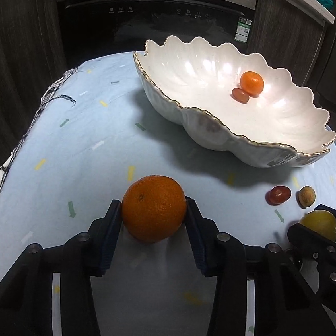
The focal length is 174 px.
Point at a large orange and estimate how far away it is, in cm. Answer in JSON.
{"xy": [154, 208], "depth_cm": 10.0}
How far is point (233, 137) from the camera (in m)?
0.111
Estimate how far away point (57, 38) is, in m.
0.389
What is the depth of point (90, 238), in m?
0.075
